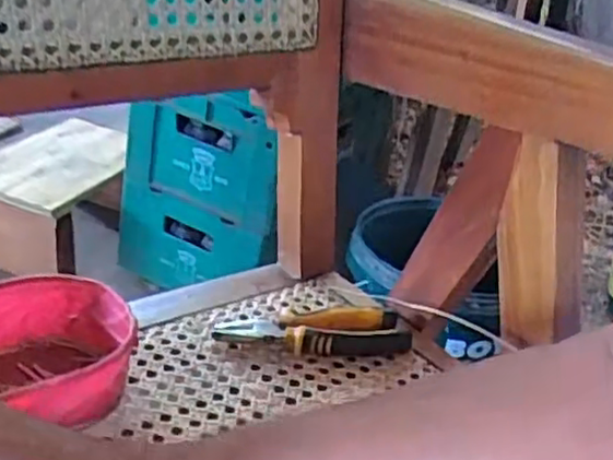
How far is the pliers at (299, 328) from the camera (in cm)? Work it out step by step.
Edges: (211, 331), (412, 331)
Physical size across the line of sight ≈ 17.1 cm
Size in the image = 412 - 211 = 201 px
Focal length ≈ 750 px
Distance from the camera = focal length × physical size / size in the image = 750 × 17.1 / 201 = 63.8 cm
